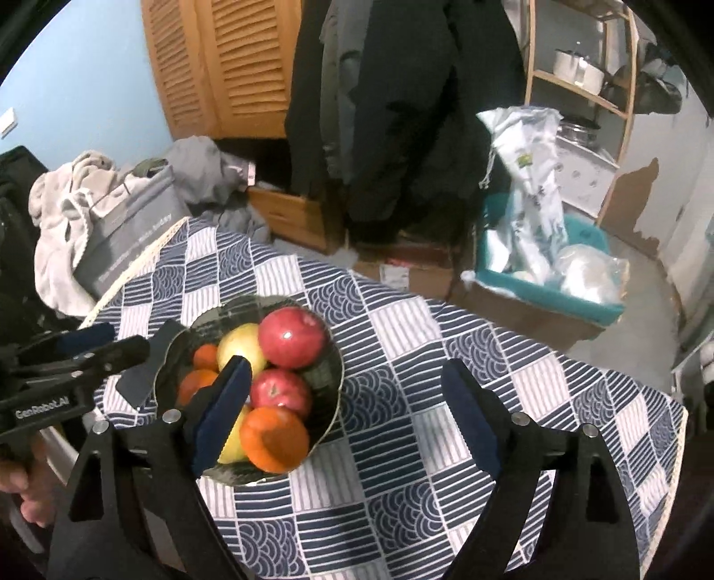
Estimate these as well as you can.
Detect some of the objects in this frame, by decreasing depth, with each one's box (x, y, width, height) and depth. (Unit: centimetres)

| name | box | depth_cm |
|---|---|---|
| cardboard box | [353, 244, 101, 56] | 68.5 |
| black coat | [285, 0, 46, 196] | 60.4 |
| cardboard box | [448, 236, 156, 115] | 43.4 |
| white plastic bag | [477, 107, 91, 178] | 42.6 |
| gray storage basket | [74, 166, 117, 134] | 42.4 |
| dark glass bowl | [155, 295, 189, 191] | 31.6 |
| orange fruit | [193, 344, 25, 28] | 30.4 |
| yellow apple | [217, 323, 50, 54] | 29.1 |
| red apple | [258, 307, 69, 62] | 28.0 |
| orange fruit | [177, 369, 41, 38] | 26.6 |
| red apple | [250, 369, 62, 51] | 25.5 |
| yellow apple | [218, 405, 34, 59] | 21.6 |
| orange fruit | [239, 407, 70, 66] | 18.8 |

